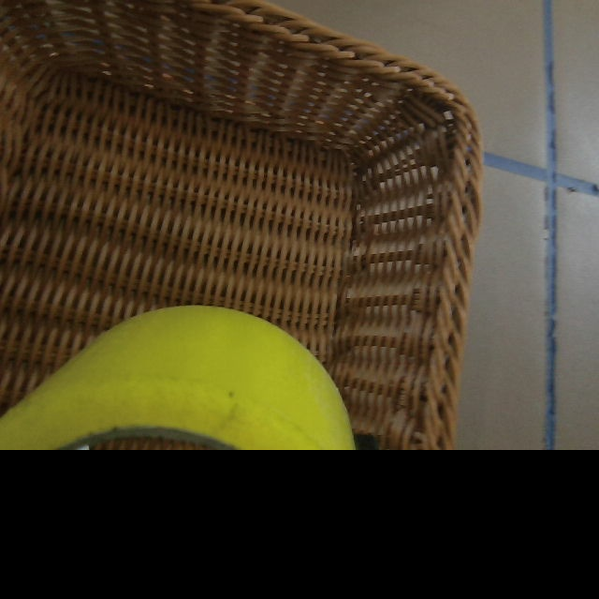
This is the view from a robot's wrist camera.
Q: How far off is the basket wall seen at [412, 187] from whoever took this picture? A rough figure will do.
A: around 23 centimeters
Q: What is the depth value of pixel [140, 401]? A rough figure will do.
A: around 10 centimeters
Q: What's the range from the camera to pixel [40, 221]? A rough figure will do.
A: around 20 centimeters
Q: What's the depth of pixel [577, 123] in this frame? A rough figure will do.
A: around 35 centimeters
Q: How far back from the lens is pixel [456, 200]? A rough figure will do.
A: around 21 centimeters
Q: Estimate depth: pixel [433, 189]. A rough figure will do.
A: around 22 centimeters
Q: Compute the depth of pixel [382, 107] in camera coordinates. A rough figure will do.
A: around 23 centimeters
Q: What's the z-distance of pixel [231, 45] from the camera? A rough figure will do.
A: around 20 centimeters
